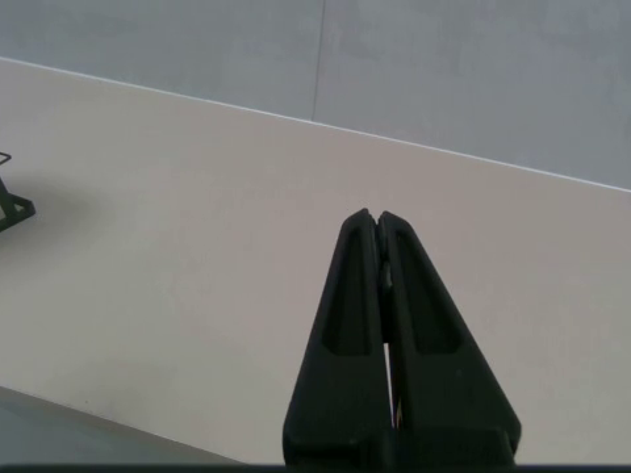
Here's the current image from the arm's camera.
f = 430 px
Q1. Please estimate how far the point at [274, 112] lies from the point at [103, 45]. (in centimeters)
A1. Taking depth into account, the point at [274, 112] and the point at [103, 45] are 34cm apart.

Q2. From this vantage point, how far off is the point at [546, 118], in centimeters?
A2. Looking through the camera, the point at [546, 118] is about 62cm away.

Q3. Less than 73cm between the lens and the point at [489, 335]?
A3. yes

